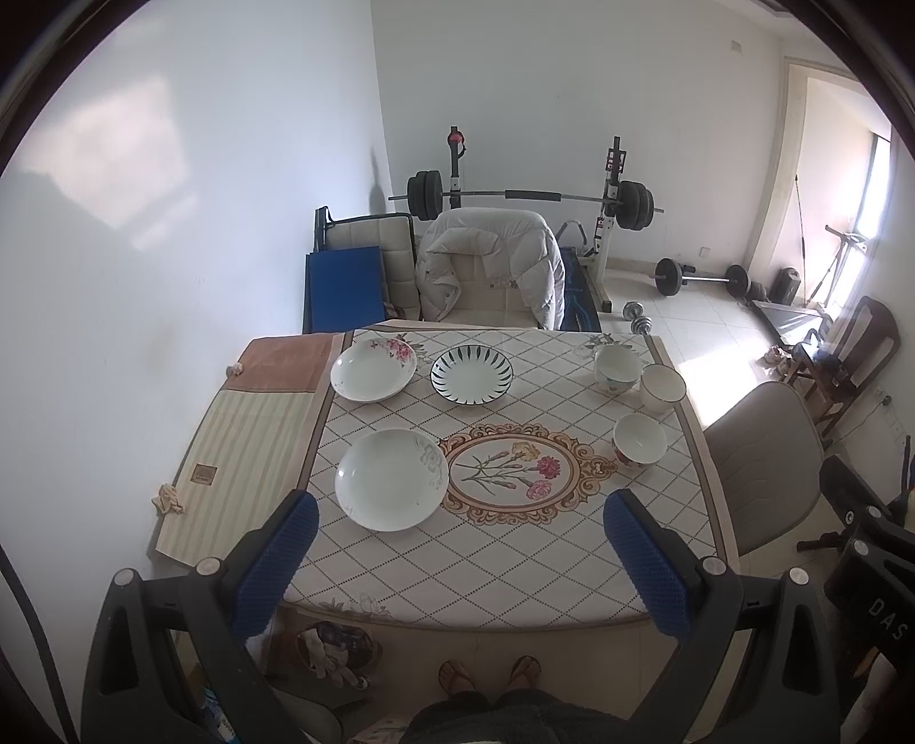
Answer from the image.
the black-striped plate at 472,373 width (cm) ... 18.5
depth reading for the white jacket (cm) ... 123.7
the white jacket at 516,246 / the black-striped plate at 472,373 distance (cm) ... 69.1
